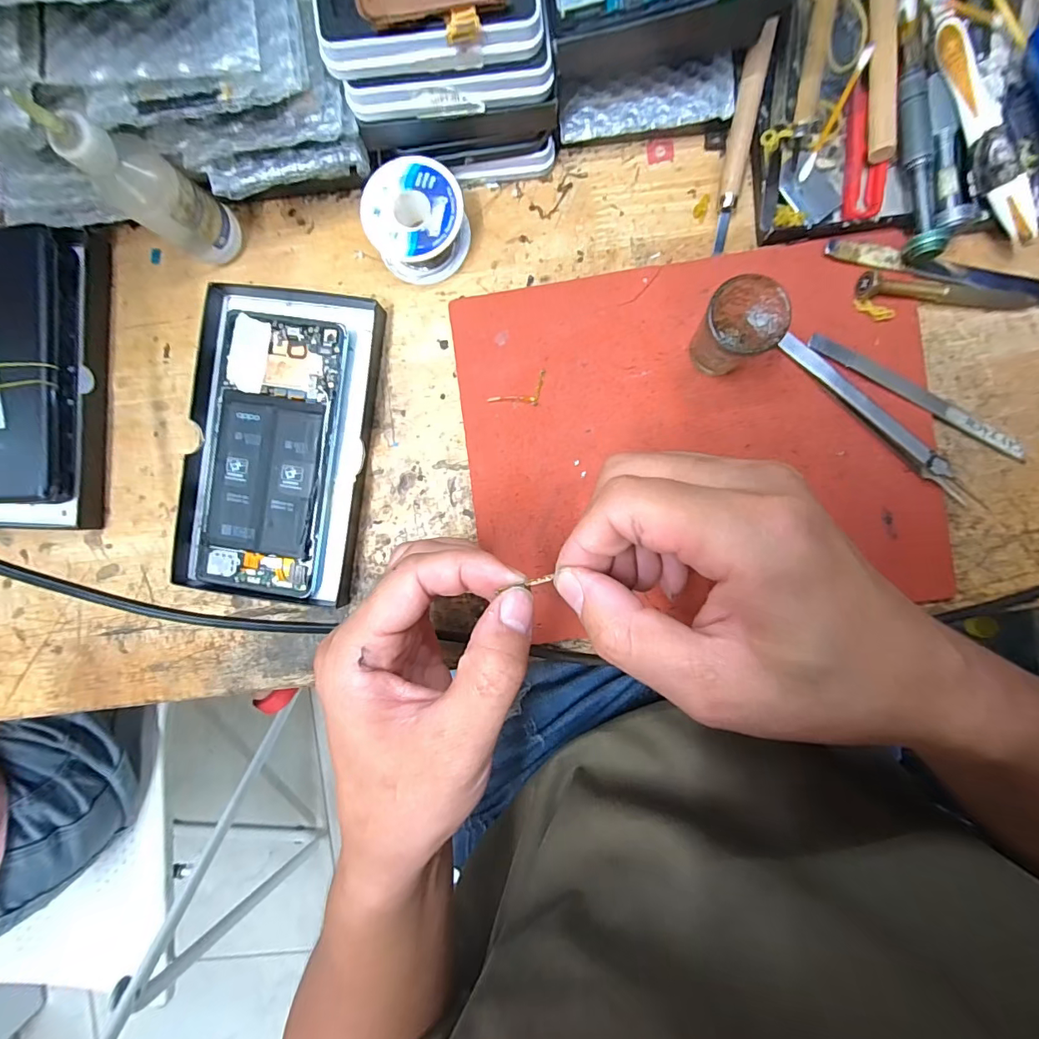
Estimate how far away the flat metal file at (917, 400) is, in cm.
26.0
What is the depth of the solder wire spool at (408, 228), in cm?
26.6
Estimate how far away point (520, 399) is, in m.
0.272
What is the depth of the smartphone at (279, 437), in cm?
28.0
